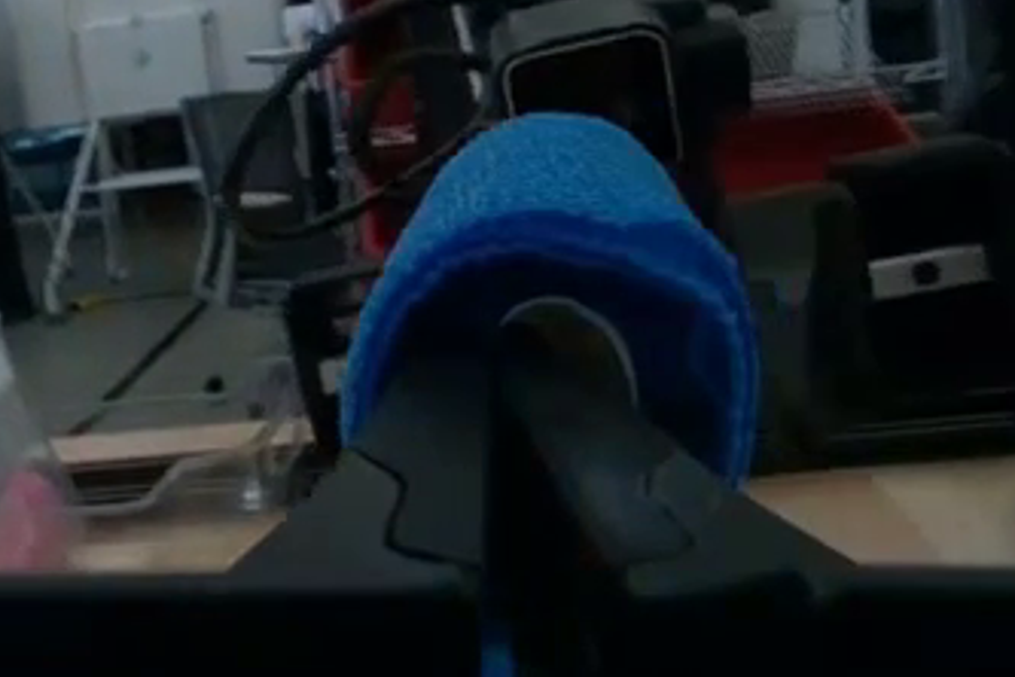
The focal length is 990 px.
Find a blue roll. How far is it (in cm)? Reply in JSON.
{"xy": [550, 221], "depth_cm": 10.0}
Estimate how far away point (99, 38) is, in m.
4.803
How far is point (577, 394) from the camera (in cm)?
8.5
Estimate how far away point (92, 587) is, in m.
0.035
